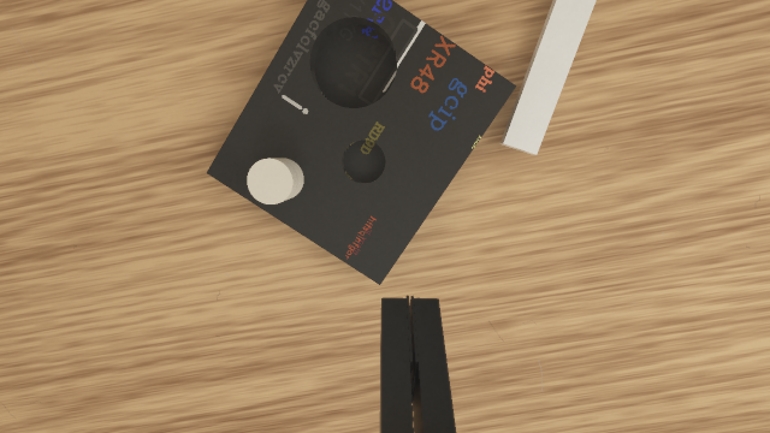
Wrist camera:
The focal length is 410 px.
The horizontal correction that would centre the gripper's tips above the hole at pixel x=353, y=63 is 10.9 cm.
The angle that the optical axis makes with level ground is 81 degrees.
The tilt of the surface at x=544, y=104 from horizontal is 0 degrees.
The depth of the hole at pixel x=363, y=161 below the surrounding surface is 0.7 cm.
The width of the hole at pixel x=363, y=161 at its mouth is 2.6 cm.
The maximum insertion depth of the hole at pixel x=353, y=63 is 1.4 cm.
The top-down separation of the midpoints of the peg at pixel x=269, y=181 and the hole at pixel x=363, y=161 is 5.0 cm.
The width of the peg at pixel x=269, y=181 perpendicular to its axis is 2.5 cm.
